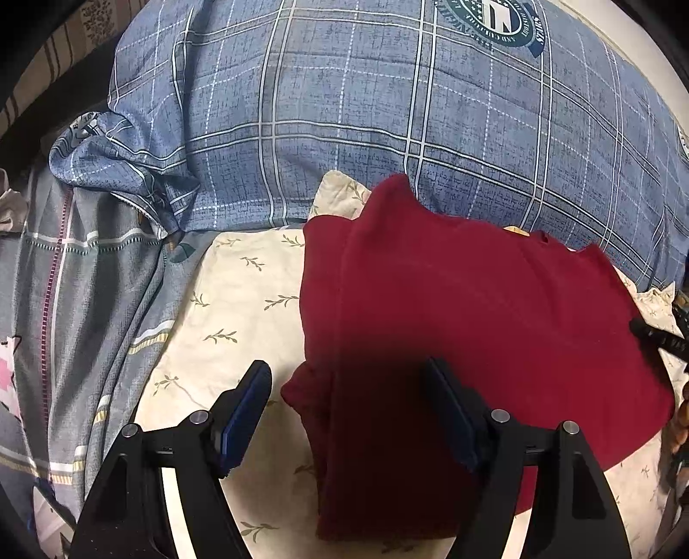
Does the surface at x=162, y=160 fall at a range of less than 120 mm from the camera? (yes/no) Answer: No
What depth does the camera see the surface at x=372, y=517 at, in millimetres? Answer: 78 mm
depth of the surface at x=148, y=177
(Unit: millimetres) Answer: 205 mm
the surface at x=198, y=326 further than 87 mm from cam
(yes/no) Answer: Yes
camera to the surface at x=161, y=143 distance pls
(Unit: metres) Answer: 0.200 m
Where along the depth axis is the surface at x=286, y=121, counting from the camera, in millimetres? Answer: 212 mm
